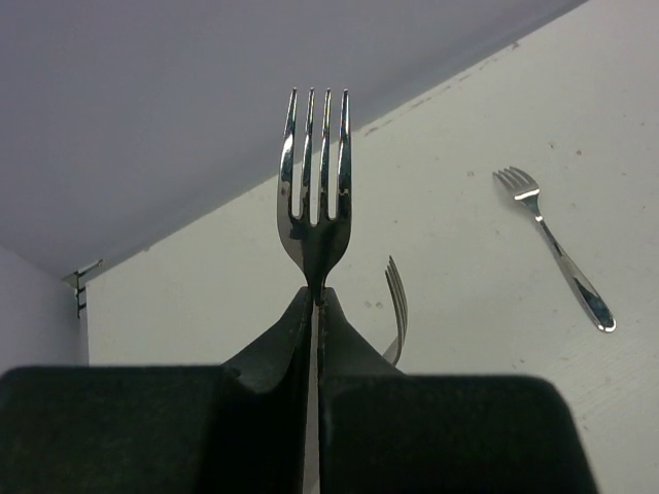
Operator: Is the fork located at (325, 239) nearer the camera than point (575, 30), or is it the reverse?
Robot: fork located at (325, 239)
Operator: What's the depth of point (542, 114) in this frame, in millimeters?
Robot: 452
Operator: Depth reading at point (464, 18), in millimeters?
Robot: 530
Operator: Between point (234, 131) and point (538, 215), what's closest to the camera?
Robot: point (538, 215)
